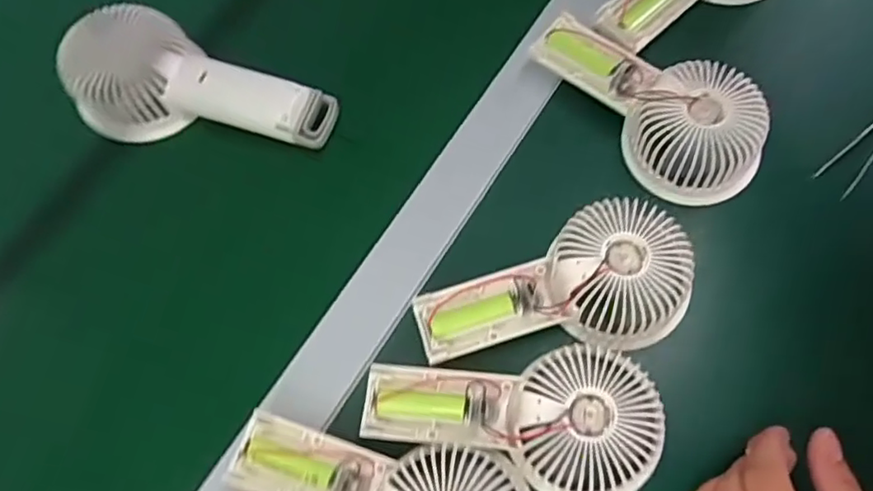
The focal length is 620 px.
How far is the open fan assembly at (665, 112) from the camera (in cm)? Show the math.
Opposite edges: (530, 54), (770, 128)
Real size ≈ 16.2 cm
Apparent size = sqrt((770 - 530)^2 + (128 - 54)^2) = 251 px
Depth = focal length * real size / apparent size = 620 * 16.2 / 251 = 40.0 cm
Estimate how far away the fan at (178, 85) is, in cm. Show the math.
Opposite edges: (70, 28), (320, 149)
Real size ≈ 18.6 cm
Apparent size = sqrt((320 - 70)^2 + (149 - 28)^2) = 278 px
Depth = focal length * real size / apparent size = 620 * 18.6 / 278 = 41.5 cm
